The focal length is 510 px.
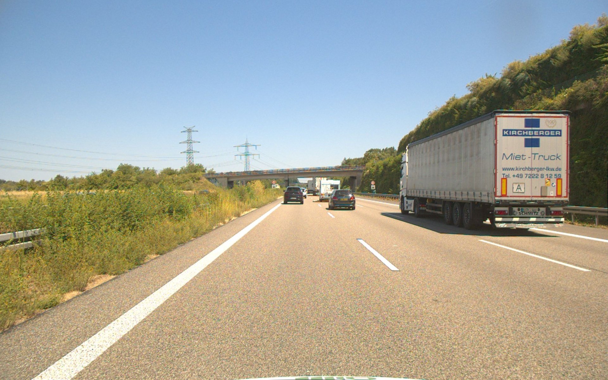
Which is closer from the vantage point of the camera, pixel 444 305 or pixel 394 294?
pixel 444 305

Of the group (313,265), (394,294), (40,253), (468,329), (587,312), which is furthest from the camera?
(313,265)

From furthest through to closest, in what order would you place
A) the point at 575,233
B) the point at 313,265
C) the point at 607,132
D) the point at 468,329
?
the point at 607,132 > the point at 575,233 > the point at 313,265 > the point at 468,329

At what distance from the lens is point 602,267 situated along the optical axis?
10.0 metres

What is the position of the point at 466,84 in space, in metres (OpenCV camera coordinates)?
(20.74, -12.87, 67.36)

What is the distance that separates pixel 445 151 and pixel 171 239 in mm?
14101

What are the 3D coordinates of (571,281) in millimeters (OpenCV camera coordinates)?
(4383, 1513, 8533)

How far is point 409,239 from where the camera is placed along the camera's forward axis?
15576 mm

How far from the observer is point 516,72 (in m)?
54.4

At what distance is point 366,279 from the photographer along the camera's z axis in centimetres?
867

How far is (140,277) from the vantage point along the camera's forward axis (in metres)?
8.68

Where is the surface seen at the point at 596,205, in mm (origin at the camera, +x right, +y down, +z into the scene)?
(14676, 925, 26113)

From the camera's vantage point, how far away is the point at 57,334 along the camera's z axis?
5.25 m

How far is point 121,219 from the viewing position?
40.3 ft

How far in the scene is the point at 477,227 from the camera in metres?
19.0

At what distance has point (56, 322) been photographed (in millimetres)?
5830

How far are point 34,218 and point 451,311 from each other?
7.32 metres

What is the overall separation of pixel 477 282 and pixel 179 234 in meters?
8.46

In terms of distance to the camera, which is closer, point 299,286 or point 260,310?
point 260,310

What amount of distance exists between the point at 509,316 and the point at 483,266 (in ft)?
13.8

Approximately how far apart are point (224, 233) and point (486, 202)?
9.28 meters

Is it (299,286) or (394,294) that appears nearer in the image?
(394,294)

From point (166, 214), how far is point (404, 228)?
8.92 m
